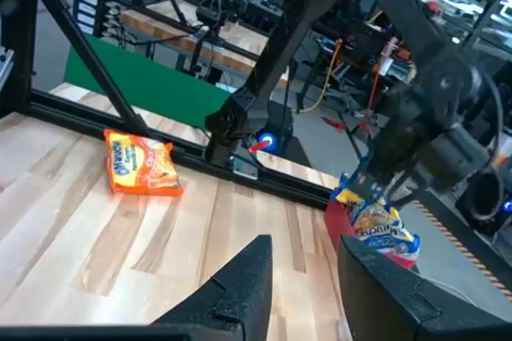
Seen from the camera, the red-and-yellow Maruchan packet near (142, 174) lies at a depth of 57 cm.
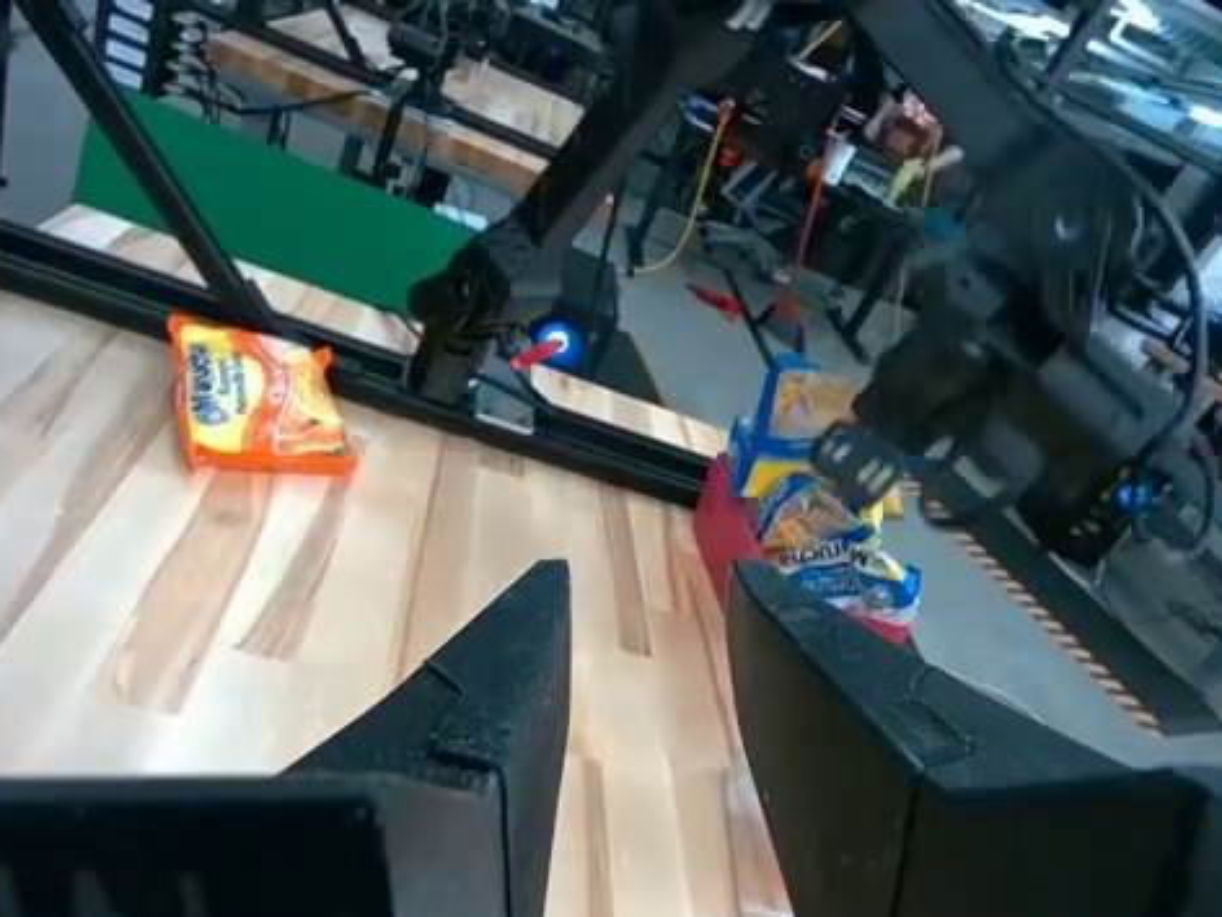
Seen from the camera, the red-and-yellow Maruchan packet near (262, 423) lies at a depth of 57 cm.
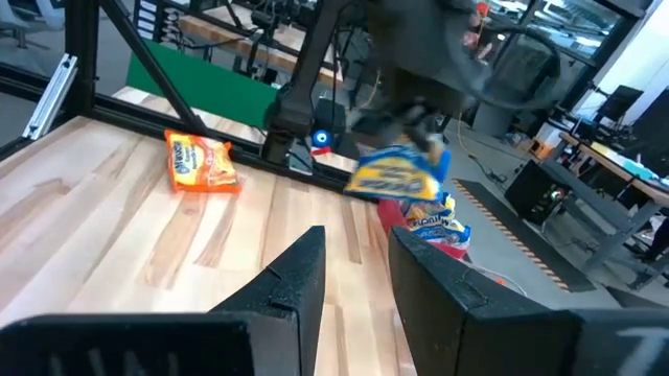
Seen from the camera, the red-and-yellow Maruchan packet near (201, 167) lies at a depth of 57 cm.
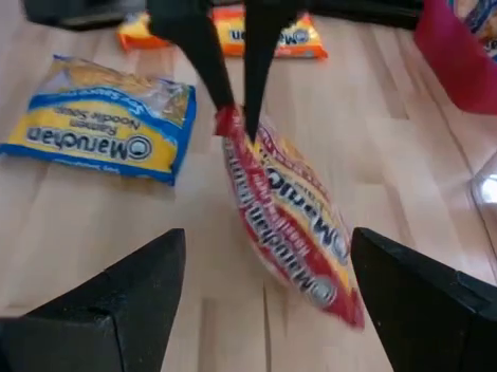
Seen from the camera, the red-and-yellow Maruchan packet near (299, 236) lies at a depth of 18 cm.
